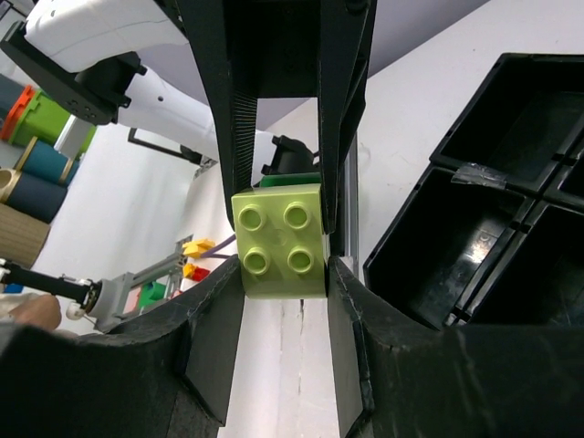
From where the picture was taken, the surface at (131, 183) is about 230.0 centimeters away.
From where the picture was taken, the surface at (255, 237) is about 13.7 centimeters away.
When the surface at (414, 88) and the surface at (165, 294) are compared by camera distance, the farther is the surface at (165, 294).
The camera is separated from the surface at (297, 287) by 14.1 centimeters.
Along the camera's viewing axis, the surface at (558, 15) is 44.4 centimeters out.
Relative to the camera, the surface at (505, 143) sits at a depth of 41.6 centimeters.
